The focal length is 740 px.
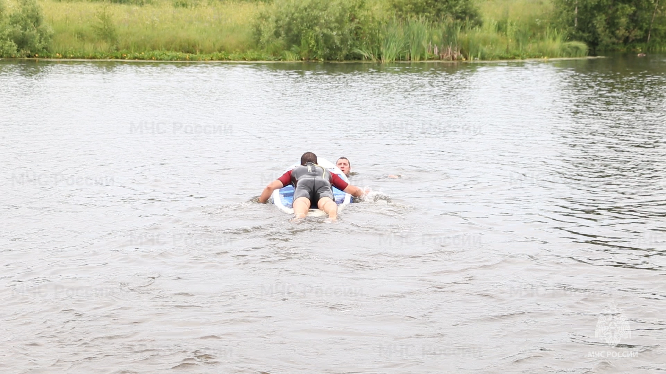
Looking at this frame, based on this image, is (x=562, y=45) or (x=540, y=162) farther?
(x=562, y=45)

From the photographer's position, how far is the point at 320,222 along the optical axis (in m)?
11.4

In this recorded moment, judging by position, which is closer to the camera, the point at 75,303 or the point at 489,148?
the point at 75,303

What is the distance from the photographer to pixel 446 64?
40281 millimetres

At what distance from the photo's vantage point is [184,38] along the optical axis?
4316 cm

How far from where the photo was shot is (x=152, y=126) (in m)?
21.5

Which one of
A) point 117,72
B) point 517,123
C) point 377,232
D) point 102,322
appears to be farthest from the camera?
point 117,72

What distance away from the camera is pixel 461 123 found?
22703mm

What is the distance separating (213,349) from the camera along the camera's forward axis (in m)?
7.08

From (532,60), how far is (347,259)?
37113 mm

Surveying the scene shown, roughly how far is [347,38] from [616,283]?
34.8 m

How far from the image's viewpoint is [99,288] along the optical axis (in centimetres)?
870

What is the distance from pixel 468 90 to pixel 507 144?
1120 centimetres

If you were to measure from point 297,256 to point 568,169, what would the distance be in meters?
8.25

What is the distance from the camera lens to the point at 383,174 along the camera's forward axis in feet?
51.6

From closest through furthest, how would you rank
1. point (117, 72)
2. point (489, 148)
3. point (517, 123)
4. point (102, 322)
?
1. point (102, 322)
2. point (489, 148)
3. point (517, 123)
4. point (117, 72)

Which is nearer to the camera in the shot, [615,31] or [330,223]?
[330,223]

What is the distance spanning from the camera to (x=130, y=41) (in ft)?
139

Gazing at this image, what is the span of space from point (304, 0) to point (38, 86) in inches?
698

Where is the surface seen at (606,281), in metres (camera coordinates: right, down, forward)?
(3.33, 1.15, 9.00)

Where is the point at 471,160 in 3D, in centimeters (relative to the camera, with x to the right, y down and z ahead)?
(321, -62, 1717)

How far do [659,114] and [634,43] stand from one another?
31914 millimetres

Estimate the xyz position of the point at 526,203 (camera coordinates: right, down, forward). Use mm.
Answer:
(3407, 290, 13023)
